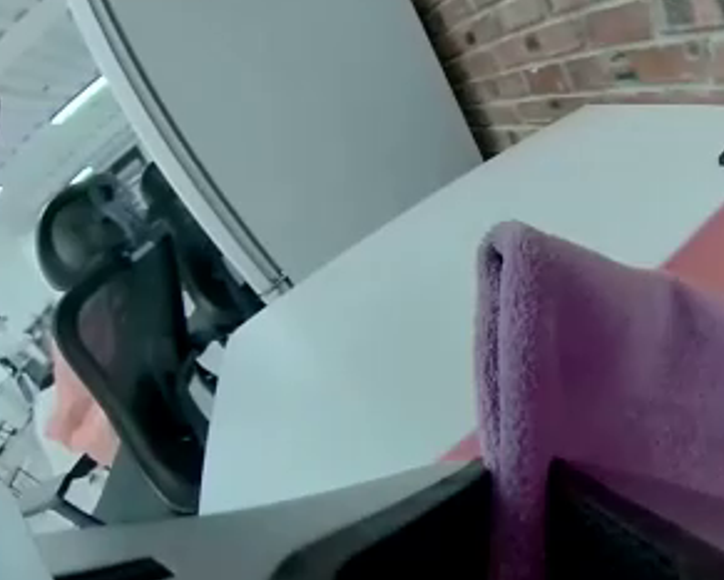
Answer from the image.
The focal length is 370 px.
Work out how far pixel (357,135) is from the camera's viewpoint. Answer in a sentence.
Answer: The z-distance from the camera to pixel (357,135) is 72 cm.
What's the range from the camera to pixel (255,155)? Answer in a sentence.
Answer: Pixel (255,155) appears at a camera distance of 69 cm.
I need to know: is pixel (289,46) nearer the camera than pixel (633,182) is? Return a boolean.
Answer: False
